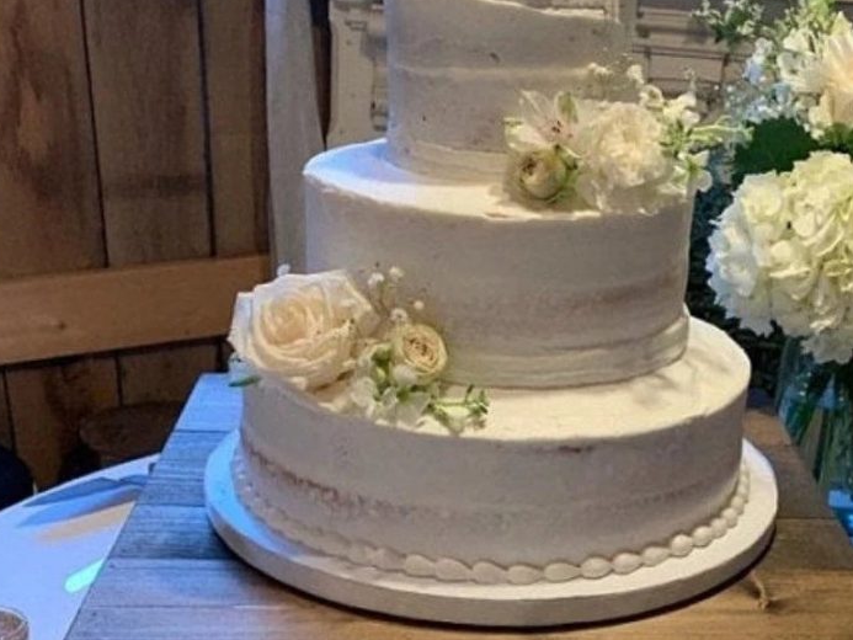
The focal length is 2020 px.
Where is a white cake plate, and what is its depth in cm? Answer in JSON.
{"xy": [492, 597], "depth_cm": 115.8}
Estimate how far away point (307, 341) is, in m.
1.138
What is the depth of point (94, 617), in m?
1.152
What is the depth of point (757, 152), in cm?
139.9
